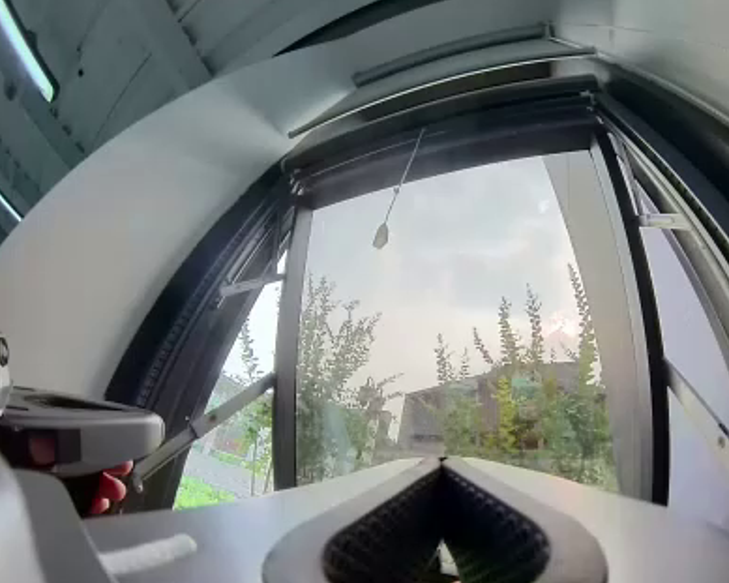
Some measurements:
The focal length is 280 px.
the small toggle located at 381,237 camera range - 59.6 centimetres
the surface at 319,109 camera range - 85.5 centimetres
the surface at 527,267 camera range - 42.2 centimetres
the surface at 493,224 camera range - 47.6 centimetres
the surface at 173,315 camera range - 44.8 centimetres
the surface at 184,443 camera range - 41.8 centimetres
the surface at 439,203 depth (from camera) - 54.7 centimetres
